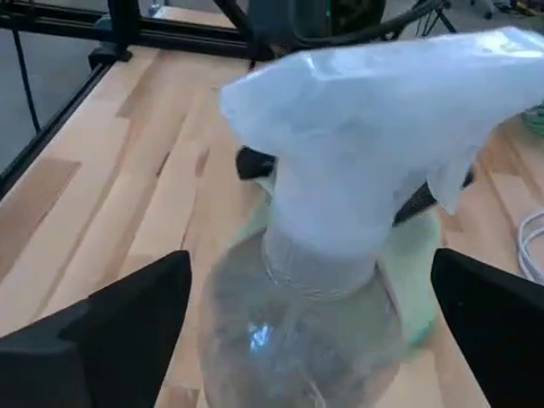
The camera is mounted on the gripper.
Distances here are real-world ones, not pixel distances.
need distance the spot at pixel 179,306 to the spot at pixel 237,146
14.6 inches
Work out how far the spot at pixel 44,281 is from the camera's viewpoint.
12.0 inches
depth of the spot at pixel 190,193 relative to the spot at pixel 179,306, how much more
11.7 inches
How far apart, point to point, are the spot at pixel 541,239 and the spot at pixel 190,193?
15.1 inches
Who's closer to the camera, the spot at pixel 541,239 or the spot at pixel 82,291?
The spot at pixel 82,291
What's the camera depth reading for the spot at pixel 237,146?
17.8 inches
